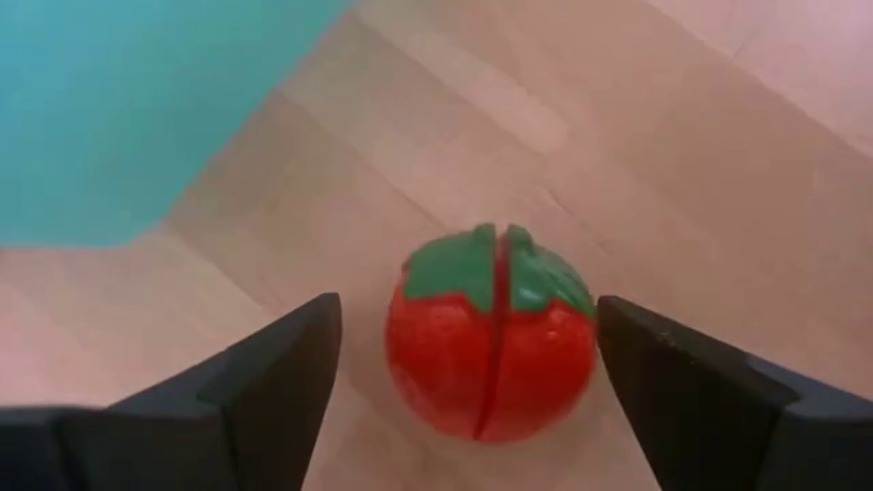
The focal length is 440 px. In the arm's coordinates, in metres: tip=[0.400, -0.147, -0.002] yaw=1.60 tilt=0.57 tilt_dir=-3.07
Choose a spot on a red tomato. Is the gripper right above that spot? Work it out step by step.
Red tomato: at (491, 340)
Where the gripper would land: (477, 318)
Offset right in the picture ≈ 0.001 m
Offset up in the picture ≈ -0.005 m
Picture right, in the arm's axes = (cos(yaw), sin(yaw)) = (cos(1.60), sin(1.60)) = (-0.029, 1.000)
Picture up, in the arm's axes = (-sin(yaw), cos(yaw)) = (-1.000, -0.029)
Move = offset right × picture right + offset up × picture up = 0.001 × (-0.029, 1.000) + (-0.005) × (-1.000, -0.029) = (0.005, 0.001) m
Goal = tip + move = (0.400, -0.147) + (0.005, 0.001) = (0.405, -0.146) m
Distance to move = √(0.005² + 0.001²) = 0.005 m
Lined up (within 0.02 m)? 0.005 < 0.02, so yes
